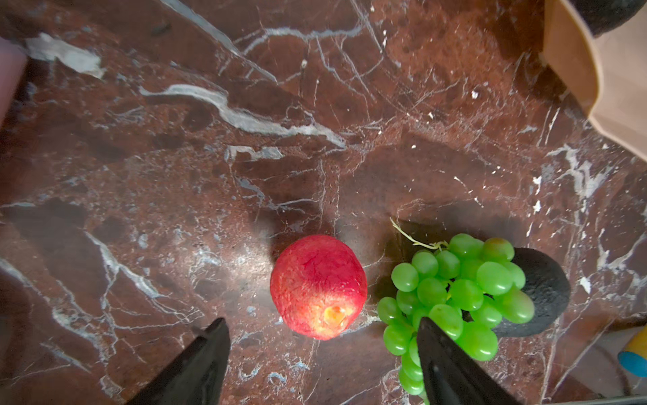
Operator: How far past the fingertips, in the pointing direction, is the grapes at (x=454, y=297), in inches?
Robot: roughly 1.8 inches
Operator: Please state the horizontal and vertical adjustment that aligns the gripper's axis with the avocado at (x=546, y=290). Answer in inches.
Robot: right by 6.4 inches, down by 1.5 inches
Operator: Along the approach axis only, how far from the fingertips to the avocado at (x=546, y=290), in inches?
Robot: roughly 2.2 inches
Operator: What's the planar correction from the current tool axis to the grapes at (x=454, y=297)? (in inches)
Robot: right by 3.5 inches, down by 1.3 inches
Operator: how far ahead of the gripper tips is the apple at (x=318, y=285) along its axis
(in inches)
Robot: roughly 1.2 inches
